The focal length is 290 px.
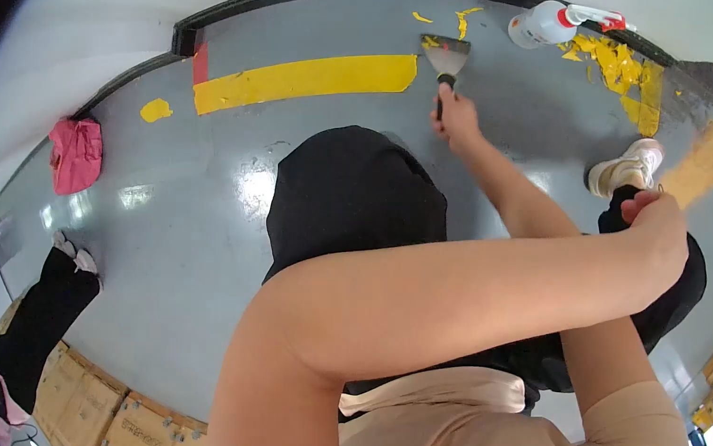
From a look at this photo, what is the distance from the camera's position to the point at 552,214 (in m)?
0.27

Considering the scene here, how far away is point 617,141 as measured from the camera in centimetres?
44.4

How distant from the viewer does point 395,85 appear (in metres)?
0.51

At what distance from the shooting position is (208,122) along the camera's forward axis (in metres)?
0.60

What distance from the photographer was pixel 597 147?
1.536 ft

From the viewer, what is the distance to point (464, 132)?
0.36 m

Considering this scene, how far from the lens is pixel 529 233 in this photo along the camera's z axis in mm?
279

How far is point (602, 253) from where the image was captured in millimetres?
100
